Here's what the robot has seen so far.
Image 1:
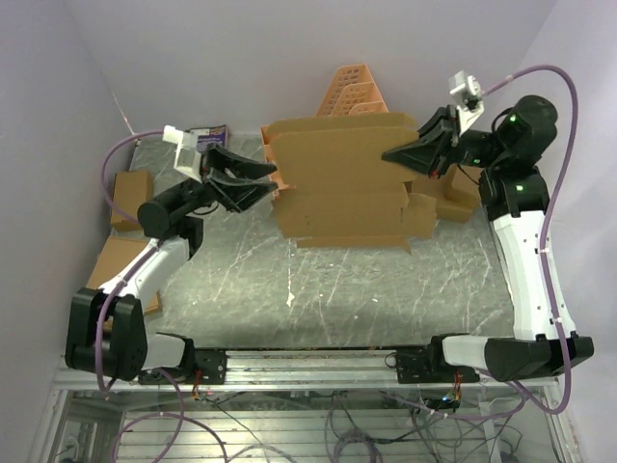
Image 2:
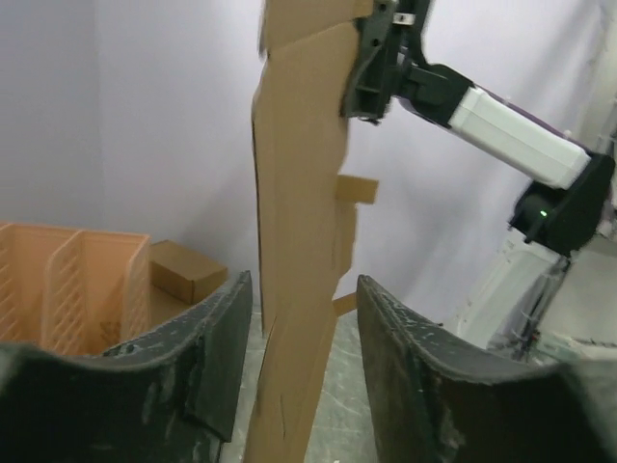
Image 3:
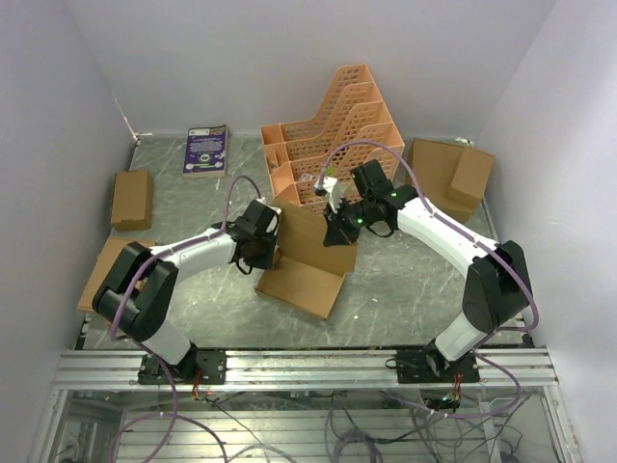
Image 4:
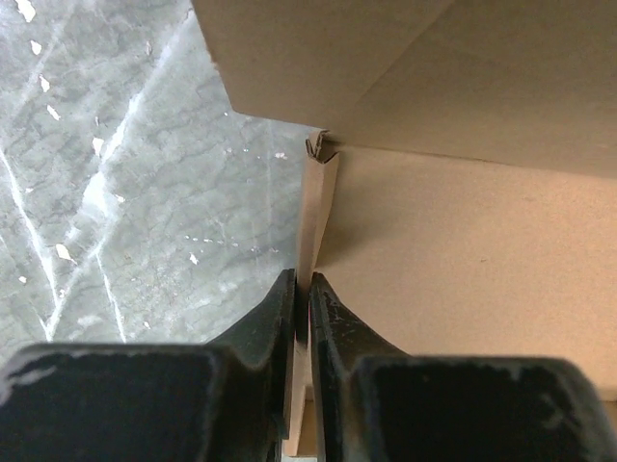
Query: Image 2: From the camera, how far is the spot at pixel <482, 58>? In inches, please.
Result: I'd estimate 29.8 in.
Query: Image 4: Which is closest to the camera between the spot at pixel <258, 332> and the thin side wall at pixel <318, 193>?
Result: The spot at pixel <258, 332>, I think.
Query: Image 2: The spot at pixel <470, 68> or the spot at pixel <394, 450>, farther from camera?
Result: Probably the spot at pixel <470, 68>.
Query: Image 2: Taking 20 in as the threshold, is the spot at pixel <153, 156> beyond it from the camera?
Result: yes
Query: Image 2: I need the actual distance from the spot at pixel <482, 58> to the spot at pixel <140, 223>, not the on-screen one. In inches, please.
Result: Approximately 32.4 in.
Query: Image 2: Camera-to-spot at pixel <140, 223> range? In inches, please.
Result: Around 34.5 in.
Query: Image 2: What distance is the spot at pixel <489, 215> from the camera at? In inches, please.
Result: The depth is 32.5 in.
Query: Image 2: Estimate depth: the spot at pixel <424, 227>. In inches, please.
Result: I'd say 33.1 in.
